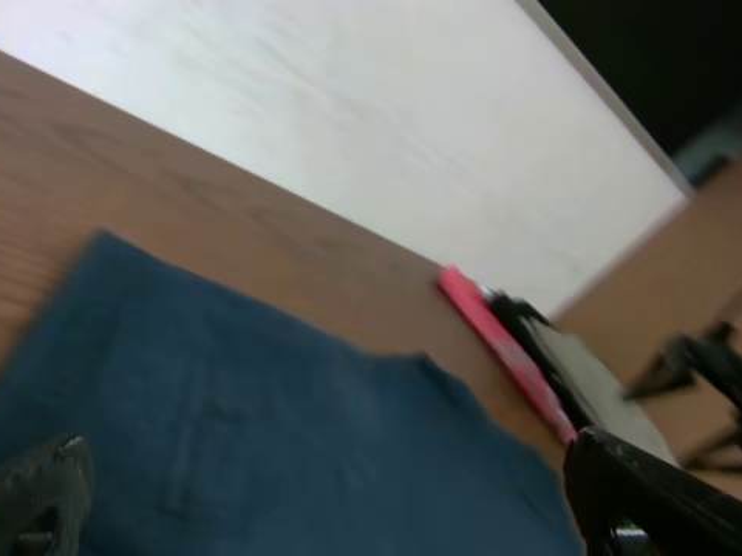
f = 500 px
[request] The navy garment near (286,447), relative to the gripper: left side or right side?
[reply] Looks like left.
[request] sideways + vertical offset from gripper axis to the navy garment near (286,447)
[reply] Move 2.7 cm left and 16.6 cm down.
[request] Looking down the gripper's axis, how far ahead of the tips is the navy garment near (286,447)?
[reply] 17.1 cm along the approach axis.
